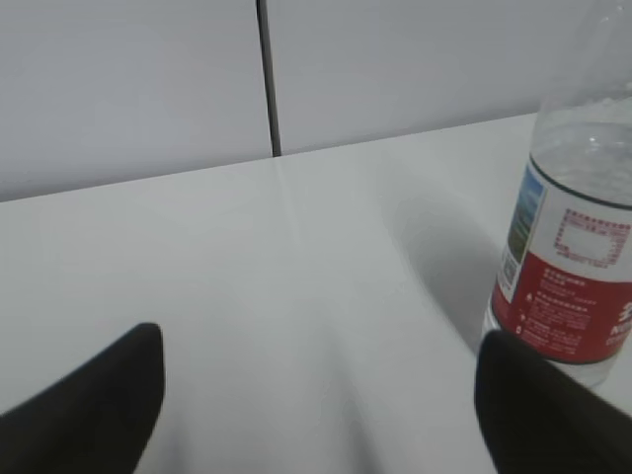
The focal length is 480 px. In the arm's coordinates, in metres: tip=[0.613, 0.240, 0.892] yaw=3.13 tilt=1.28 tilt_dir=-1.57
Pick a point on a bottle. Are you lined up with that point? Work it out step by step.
Bottle: at (579, 297)
Going straight down, the gripper lands: below the image
Error right in the image ≈ 0.102 m
Error up in the image ≈ 0.063 m
Image right, in the arm's axes = (cos(yaw), sin(yaw)) = (cos(3.13), sin(3.13)) = (-1.000, 0.012)
Image up, in the arm's axes = (-sin(yaw), cos(yaw)) = (-0.012, -1.000)
Move = error right × image right + error up × image up = 0.102 × (-1.000, 0.012) + 0.063 × (-0.012, -1.000) = (-0.103, -0.062) m
Target = tip + move = (0.613, 0.240) + (-0.103, -0.062) = (0.510, 0.178) m
Distance to move = √((-0.103)² + (-0.062)²) = 0.120 m
Lined up (within 0.02 m)? 0.120 ≥ 0.02, so no
